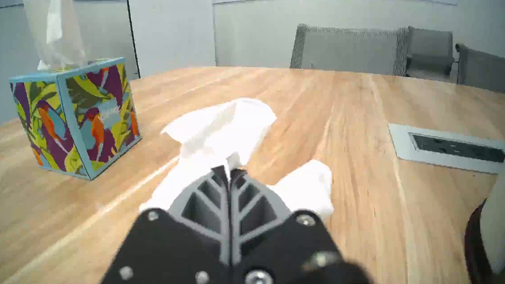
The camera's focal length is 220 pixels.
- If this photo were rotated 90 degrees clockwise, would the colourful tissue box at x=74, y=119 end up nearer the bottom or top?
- top
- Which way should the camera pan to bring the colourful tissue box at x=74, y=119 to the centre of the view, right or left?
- left
